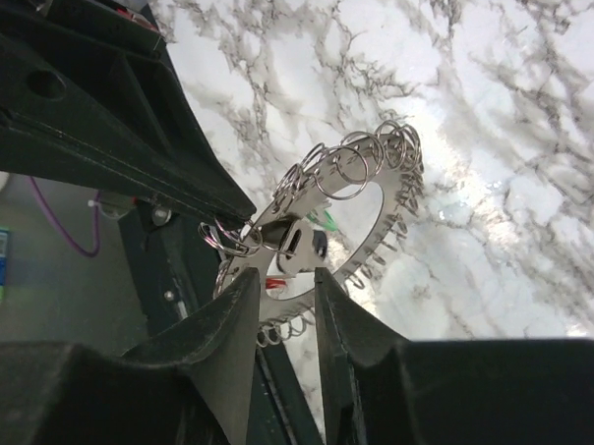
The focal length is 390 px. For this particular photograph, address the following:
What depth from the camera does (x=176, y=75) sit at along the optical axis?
52.4cm

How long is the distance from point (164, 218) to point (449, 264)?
330 millimetres

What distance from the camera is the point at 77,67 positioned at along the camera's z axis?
0.457 ft

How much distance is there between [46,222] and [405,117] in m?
0.550

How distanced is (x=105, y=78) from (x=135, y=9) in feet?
1.833

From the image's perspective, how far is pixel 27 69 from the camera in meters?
0.109

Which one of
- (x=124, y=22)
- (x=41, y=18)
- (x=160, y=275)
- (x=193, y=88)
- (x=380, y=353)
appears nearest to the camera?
(x=380, y=353)

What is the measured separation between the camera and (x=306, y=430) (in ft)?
1.171

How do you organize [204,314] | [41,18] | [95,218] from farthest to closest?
1. [95,218]
2. [41,18]
3. [204,314]

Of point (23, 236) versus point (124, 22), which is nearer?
point (124, 22)

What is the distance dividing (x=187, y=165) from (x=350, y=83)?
0.972ft

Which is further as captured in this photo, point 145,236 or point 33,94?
point 145,236

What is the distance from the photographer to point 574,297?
0.280m

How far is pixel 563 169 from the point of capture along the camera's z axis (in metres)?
0.299

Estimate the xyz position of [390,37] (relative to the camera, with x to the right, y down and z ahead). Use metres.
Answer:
(0.095, -0.187, 0.388)

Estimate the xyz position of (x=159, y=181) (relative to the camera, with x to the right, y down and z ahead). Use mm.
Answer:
(-49, -15, 138)

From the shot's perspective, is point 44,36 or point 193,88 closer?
point 44,36

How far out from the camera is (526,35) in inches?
12.96

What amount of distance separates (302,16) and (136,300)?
39.4 centimetres

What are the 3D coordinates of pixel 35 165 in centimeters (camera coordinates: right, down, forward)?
(-8.5, -1.9, 12.6)

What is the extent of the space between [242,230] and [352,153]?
0.188 feet

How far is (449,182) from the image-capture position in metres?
0.336

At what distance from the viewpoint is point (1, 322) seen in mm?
601
